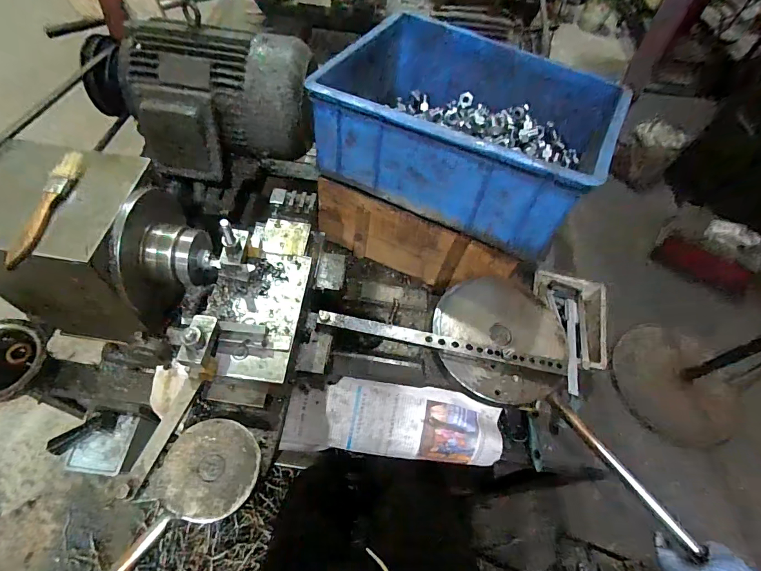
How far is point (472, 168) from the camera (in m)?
0.53
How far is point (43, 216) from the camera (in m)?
0.39
